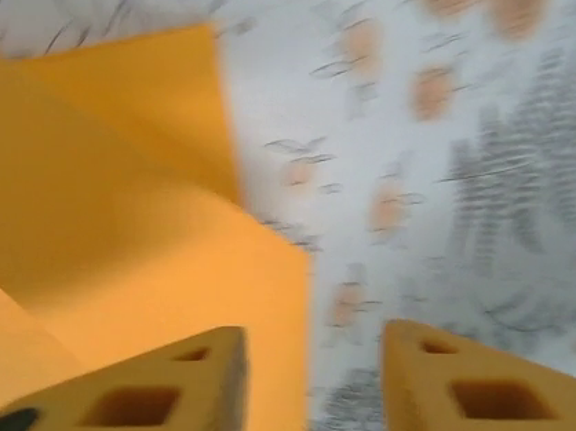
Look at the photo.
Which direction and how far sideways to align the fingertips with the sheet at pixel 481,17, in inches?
Best guess: 2.4 inches right.
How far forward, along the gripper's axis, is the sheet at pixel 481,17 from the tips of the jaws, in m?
Approximately 0.123 meters.
